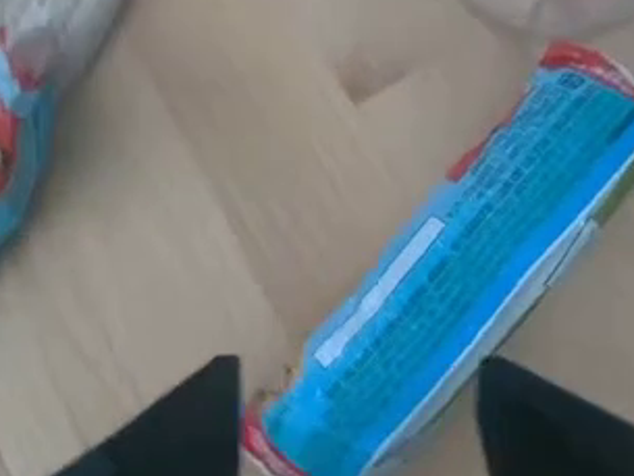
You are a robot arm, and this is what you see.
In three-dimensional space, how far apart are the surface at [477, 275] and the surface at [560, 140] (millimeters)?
37

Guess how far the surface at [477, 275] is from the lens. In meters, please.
0.150

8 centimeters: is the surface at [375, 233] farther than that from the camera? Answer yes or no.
Yes.

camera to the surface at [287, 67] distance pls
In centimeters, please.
19.6

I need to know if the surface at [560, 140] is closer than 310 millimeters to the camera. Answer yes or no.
Yes.

